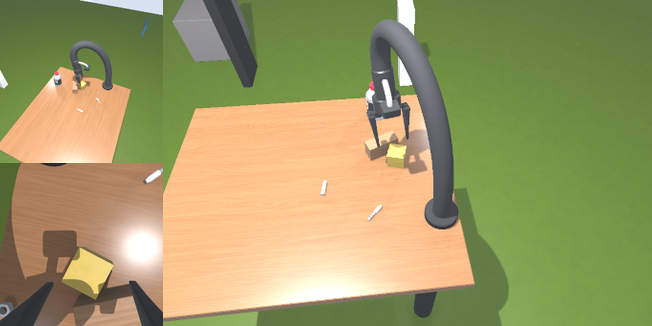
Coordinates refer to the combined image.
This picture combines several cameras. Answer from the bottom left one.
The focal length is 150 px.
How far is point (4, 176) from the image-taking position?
4.278ft

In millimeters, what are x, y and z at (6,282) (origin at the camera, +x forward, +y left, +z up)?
(261, 119, -62)

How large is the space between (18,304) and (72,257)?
115 mm

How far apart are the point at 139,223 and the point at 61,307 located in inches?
7.23

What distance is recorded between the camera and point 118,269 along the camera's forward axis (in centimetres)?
23.1

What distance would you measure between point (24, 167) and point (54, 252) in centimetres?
14.6

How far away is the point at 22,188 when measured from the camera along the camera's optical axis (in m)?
0.258

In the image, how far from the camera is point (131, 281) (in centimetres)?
14.4

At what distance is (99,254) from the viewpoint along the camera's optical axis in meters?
0.236

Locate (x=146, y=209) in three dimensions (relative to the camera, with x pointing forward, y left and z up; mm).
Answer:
(224, -105, 56)

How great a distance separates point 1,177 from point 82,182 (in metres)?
1.312

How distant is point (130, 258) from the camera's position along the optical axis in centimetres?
22.8

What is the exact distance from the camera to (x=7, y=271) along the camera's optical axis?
0.857 feet

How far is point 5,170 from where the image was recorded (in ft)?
4.275
